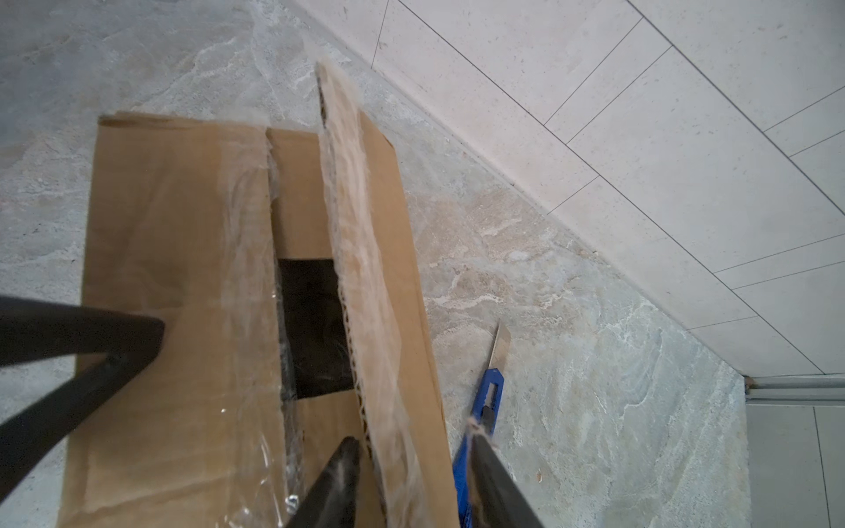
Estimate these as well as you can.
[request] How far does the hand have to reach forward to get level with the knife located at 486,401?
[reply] 0.163m.
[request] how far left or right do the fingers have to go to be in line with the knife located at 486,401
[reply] Right 0.087m.
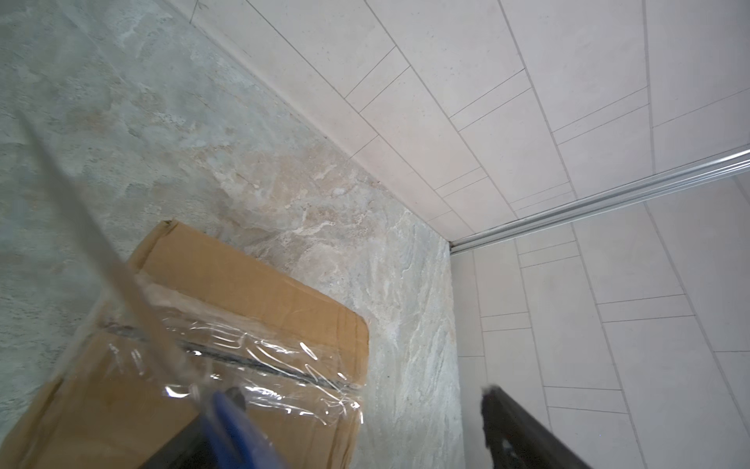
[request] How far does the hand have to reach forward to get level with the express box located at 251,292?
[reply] 0.088m.
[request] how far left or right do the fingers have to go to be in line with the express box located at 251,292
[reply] Left 0.074m.
